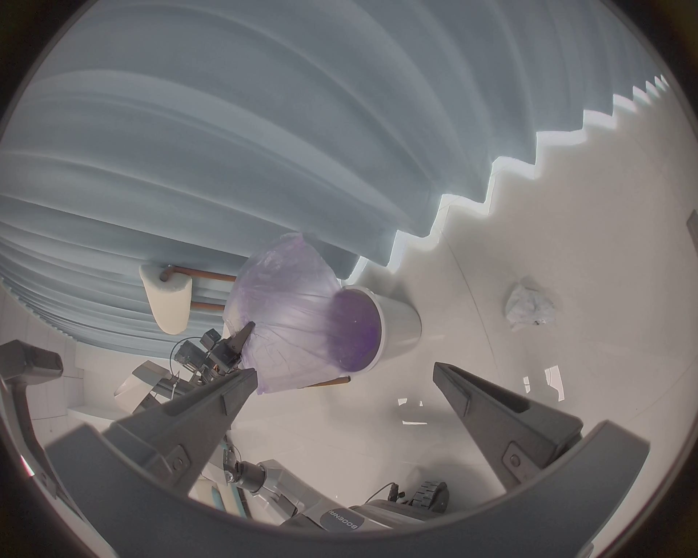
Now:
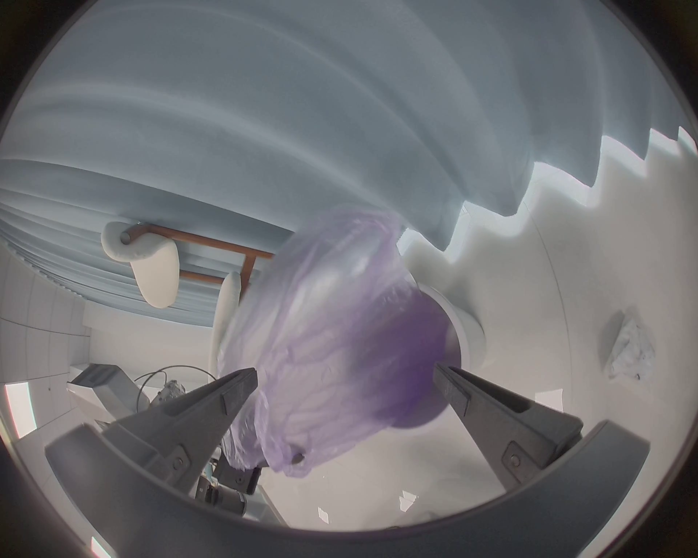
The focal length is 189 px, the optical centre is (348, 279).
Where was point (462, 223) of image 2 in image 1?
[397, 244]
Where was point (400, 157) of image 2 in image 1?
[342, 216]
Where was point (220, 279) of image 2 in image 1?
[222, 306]
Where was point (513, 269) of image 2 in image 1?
[432, 270]
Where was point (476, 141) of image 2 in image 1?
[380, 204]
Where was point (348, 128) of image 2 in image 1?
[311, 208]
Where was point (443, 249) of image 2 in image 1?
[385, 265]
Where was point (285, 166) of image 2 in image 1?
[275, 225]
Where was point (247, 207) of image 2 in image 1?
[253, 252]
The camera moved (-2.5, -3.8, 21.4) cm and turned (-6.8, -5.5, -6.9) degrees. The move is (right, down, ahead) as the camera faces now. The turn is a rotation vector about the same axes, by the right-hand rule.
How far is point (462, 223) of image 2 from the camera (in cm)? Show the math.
Match in image 1: (397, 244)
Lens distortion: too large to triangulate
Depth ≈ 42.7 cm
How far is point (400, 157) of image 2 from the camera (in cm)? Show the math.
Match in image 1: (342, 216)
Lens distortion: too large to triangulate
Depth ≈ 25.6 cm
